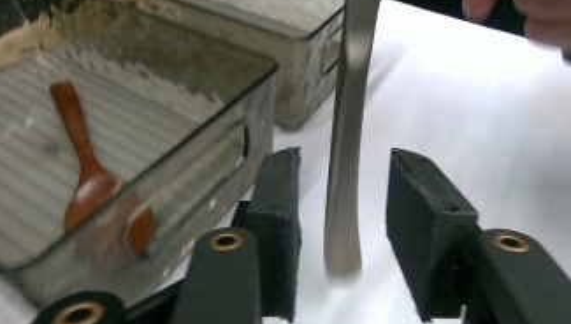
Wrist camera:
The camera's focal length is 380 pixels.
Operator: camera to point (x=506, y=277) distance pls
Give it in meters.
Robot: 0.057 m
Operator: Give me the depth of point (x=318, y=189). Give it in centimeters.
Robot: 25.0 cm
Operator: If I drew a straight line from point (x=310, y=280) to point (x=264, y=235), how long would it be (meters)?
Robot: 0.137 m
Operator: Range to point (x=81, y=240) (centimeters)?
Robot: 13.5 cm
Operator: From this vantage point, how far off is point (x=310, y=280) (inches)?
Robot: 8.1 in
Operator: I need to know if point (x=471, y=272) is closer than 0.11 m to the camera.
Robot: yes
